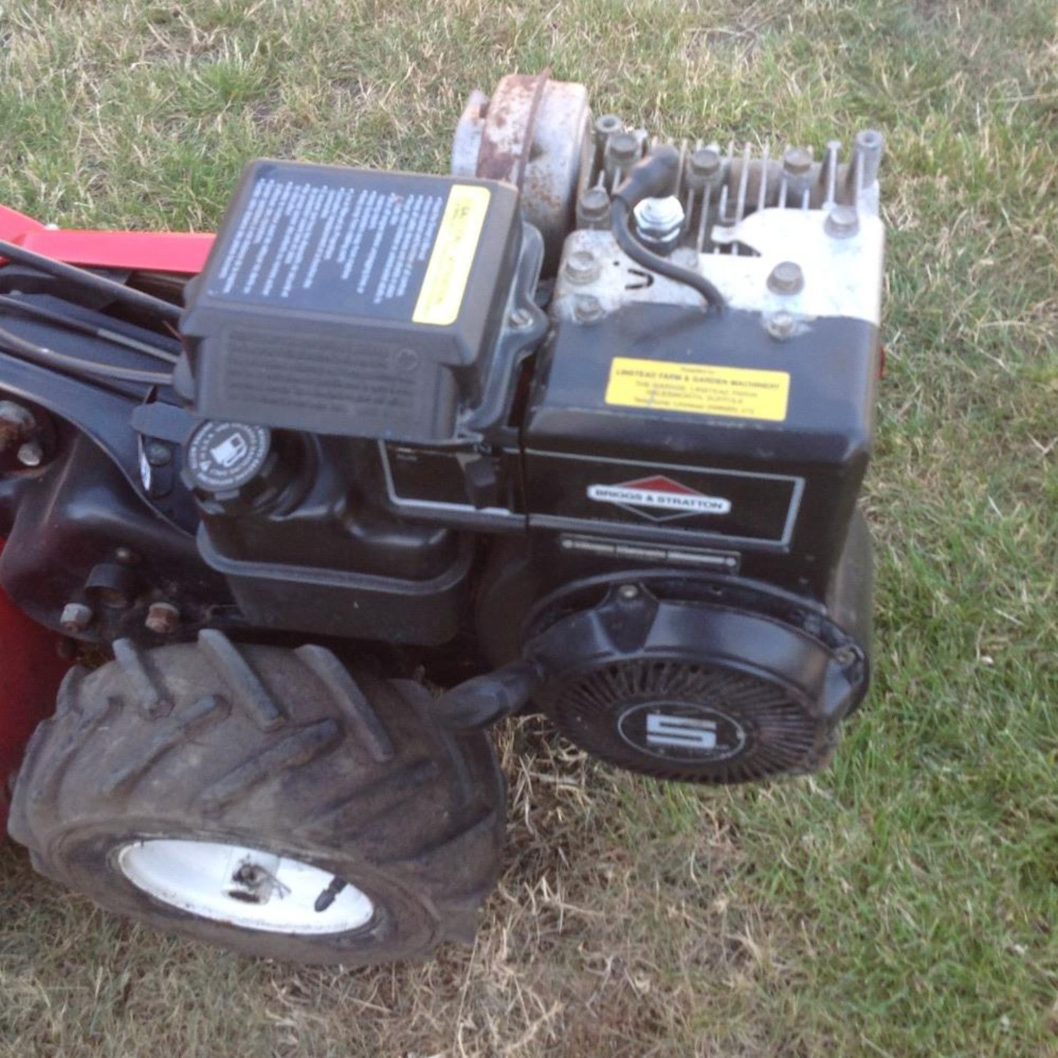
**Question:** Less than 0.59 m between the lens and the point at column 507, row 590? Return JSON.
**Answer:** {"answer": false}

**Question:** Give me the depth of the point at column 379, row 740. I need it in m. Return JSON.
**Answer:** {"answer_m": 1.119}

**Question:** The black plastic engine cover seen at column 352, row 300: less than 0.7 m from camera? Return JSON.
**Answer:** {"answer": false}

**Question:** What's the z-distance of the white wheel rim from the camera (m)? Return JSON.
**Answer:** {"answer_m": 1.242}

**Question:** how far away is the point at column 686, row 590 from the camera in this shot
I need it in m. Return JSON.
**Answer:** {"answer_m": 1.045}

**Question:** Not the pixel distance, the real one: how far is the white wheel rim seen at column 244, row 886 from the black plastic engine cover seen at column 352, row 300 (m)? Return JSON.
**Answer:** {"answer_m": 0.460}

